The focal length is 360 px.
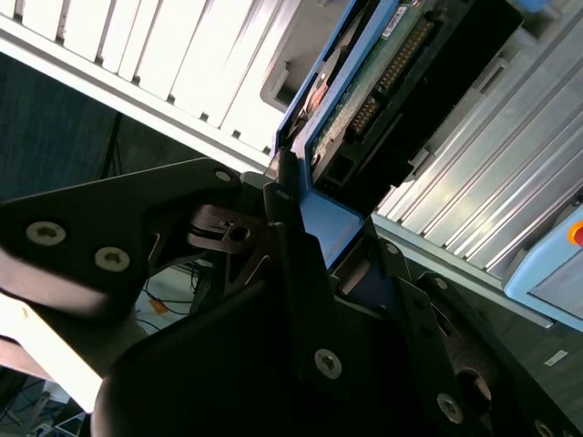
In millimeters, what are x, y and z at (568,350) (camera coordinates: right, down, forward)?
(1452, 707, 1861)

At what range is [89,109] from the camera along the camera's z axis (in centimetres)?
117.5

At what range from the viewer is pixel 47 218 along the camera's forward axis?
0.07 m

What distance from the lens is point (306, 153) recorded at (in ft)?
0.52

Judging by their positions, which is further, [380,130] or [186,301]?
[186,301]

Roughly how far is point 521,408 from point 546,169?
17.48 inches

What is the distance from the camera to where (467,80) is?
111mm

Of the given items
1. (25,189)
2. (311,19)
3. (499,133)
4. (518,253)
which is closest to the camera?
(311,19)

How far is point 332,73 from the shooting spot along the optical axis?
0.616ft

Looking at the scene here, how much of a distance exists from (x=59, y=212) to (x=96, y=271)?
18mm

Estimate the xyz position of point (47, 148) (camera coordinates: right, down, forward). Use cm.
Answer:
(-85.1, -23.4, 125.3)

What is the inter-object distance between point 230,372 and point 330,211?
0.261 feet

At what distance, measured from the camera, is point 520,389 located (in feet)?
0.30

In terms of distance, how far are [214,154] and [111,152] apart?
0.83 m

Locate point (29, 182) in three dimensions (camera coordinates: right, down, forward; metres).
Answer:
(-0.966, -0.122, 1.322)

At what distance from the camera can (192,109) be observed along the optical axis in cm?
40.0

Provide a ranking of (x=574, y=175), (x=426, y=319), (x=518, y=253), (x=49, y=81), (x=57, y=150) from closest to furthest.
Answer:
(x=426, y=319)
(x=574, y=175)
(x=518, y=253)
(x=49, y=81)
(x=57, y=150)

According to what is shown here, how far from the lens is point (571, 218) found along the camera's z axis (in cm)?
42.3

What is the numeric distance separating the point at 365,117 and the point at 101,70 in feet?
1.18

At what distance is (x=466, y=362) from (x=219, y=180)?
91mm

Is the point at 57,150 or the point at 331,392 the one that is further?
the point at 57,150

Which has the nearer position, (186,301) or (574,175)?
(574,175)

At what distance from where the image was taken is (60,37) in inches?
14.24
